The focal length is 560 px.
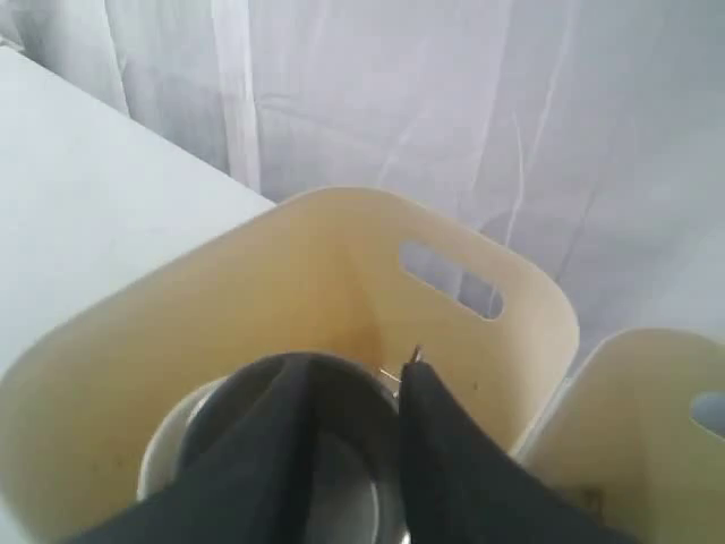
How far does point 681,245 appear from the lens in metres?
0.41

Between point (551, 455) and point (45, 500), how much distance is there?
238mm

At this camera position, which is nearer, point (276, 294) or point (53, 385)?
point (53, 385)

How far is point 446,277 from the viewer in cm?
54.7

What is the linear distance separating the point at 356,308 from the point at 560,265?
0.19m

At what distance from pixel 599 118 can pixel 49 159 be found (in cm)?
56.1

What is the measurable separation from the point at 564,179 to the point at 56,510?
0.39m

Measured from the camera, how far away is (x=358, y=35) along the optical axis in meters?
0.50

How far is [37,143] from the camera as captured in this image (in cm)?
64.6

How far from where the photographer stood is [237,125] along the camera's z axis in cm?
69.0

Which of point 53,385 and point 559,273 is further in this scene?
point 559,273

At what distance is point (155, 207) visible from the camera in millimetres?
567

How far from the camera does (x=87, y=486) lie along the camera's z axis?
9.81 inches

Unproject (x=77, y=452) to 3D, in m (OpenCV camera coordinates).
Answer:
(-0.125, 0.090, 0.249)

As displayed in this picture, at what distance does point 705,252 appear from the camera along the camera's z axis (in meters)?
0.40

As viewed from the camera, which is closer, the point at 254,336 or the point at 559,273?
the point at 254,336

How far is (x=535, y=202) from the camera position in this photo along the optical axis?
1.545ft

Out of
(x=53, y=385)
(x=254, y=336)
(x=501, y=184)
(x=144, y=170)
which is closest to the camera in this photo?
(x=53, y=385)

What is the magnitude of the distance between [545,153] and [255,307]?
0.26 meters

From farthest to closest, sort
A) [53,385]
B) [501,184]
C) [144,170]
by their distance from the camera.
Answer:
1. [144,170]
2. [501,184]
3. [53,385]

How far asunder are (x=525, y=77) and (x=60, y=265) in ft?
1.38

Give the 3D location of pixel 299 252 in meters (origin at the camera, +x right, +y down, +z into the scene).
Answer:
(-0.041, 0.002, 0.367)

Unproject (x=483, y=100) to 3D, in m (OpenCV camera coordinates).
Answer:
(0.098, -0.120, 0.454)
